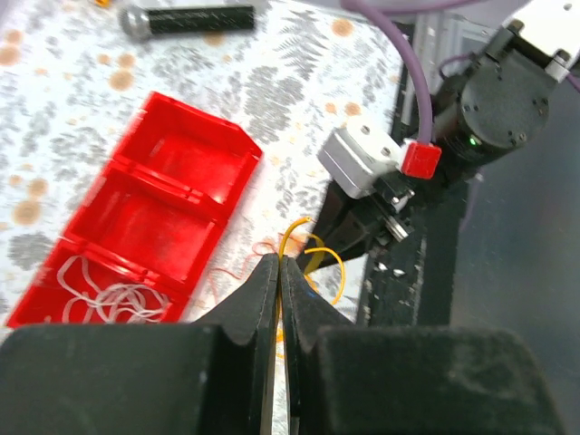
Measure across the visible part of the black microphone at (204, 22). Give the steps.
Real size ≈ 22.7 cm
Opposite edges: (120, 22), (254, 22)
Size in the image = 254 − 120 = 134 px
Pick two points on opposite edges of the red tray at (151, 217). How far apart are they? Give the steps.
Real size ≈ 18.2 cm
Opposite edges: (83, 201), (201, 274)
Size in the image = √((201 − 83)² + (274 − 201)²) = 139 px
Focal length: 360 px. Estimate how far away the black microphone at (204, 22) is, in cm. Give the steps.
Depth = focal length × real size / size in the image = 360 × 22.7 / 134 = 61.0 cm
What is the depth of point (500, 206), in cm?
59.0
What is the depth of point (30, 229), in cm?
53.0
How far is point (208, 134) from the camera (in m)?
0.55
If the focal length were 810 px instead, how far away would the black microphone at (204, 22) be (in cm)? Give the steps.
Depth = focal length × real size / size in the image = 810 × 22.7 / 134 = 137.2 cm
